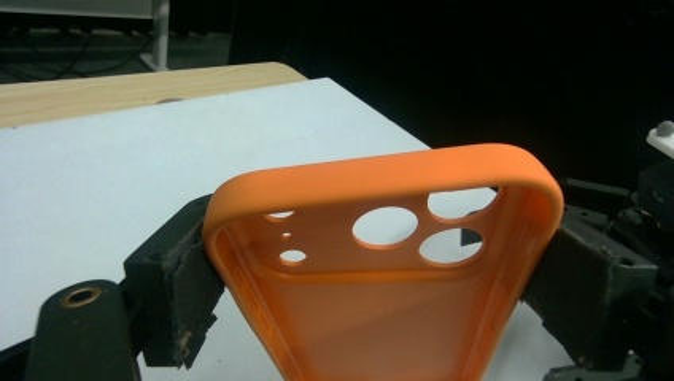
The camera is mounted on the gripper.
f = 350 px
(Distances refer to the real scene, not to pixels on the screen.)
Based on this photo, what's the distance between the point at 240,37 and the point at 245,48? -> 4.9cm or so.
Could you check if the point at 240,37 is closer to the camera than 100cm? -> No.
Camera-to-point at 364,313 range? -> 9.9cm from the camera.
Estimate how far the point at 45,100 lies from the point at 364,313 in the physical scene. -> Roughly 38.4cm in a straight line.
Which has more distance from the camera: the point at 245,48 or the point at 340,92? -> The point at 245,48 is farther.
